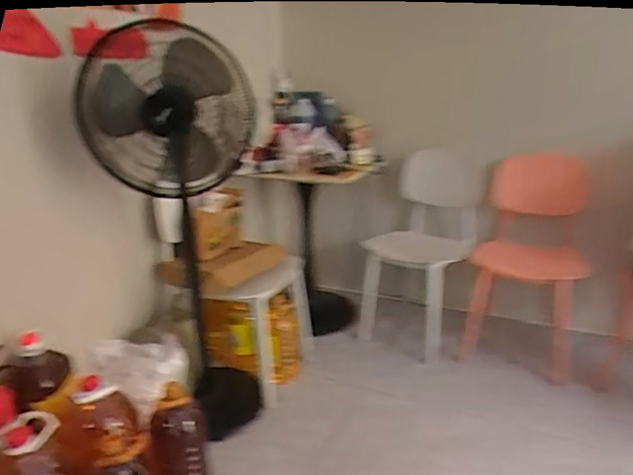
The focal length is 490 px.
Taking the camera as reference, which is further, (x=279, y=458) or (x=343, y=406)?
(x=343, y=406)

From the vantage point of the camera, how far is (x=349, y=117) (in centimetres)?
235.6

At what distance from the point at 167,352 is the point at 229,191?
0.665 m

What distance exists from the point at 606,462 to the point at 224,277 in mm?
1395

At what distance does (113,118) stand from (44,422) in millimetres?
825

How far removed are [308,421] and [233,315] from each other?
1.765 feet

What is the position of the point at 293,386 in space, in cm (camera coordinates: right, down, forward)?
(-9.1, 58.2, 191.7)

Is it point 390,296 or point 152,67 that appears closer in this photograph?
point 152,67

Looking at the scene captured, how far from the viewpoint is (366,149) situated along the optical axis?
7.986 ft

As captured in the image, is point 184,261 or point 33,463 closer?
point 33,463

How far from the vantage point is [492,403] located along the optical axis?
180.7 centimetres

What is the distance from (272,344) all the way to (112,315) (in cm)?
58.7

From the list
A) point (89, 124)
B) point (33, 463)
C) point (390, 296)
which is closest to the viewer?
point (33, 463)

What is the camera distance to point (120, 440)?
3.897 ft

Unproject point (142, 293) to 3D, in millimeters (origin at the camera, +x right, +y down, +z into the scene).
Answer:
(-635, 205, 1793)

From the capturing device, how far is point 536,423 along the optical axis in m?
1.666

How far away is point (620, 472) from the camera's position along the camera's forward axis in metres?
1.404

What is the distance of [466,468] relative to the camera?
1500 millimetres

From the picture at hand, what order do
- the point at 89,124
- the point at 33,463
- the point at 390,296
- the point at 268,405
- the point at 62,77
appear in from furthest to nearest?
the point at 390,296, the point at 268,405, the point at 62,77, the point at 89,124, the point at 33,463

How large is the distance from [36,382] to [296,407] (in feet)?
2.839

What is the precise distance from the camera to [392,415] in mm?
1753

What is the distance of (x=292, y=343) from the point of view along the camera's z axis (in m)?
1.964

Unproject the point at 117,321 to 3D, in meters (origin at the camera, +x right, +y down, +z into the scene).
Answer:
(-0.712, 0.303, 1.758)
